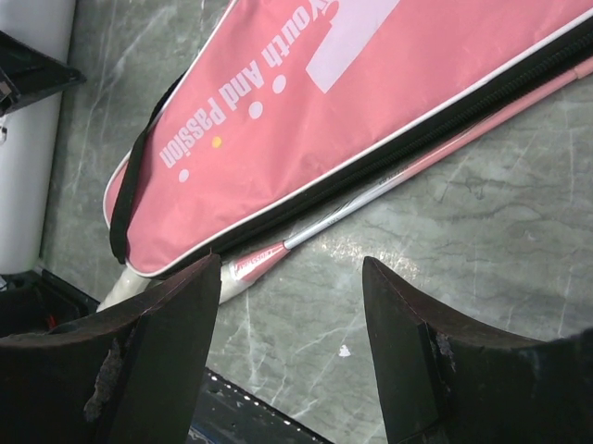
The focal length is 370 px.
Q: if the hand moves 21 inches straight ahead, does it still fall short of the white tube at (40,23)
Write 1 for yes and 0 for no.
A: 0
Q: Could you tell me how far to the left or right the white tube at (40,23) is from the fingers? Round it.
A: left: 11 inches
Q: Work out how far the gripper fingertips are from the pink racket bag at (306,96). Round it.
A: 4 inches
